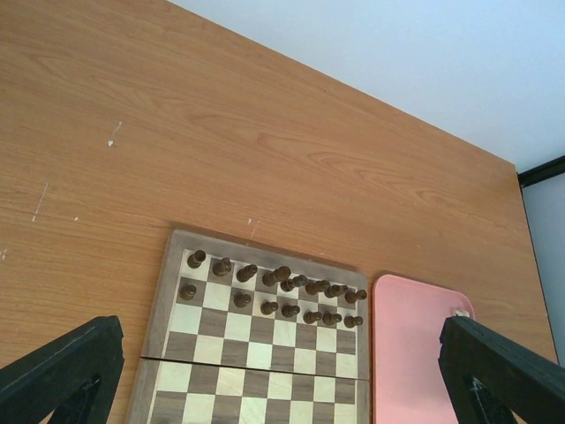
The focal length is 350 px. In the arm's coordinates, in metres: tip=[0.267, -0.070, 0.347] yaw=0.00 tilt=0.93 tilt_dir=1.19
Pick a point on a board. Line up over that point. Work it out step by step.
Board: at (199, 331)
Going straight down, the gripper lands at: (147, 355)
Offset right in the image ≈ 0.051 m
Offset up in the image ≈ 0.025 m
Image right, in the arm's axes = (cos(yaw), sin(yaw)) = (cos(0.00), sin(0.00)) = (1.000, 0.000)
Image up, in the arm's axes = (-sin(yaw), cos(yaw)) = (0.000, 1.000)
Move = offset right × image right + offset up × image up = 0.051 × (1.000, 0.000) + 0.025 × (0.000, 1.000) = (0.051, 0.025) m
New position = tip + move = (0.267, -0.070) + (0.051, 0.025) = (0.318, -0.045) m
Distance to move = √(0.051² + 0.025²) = 0.057 m
Lined up to begin with (within 0.02 m)? 0.057 ≥ 0.02, so no
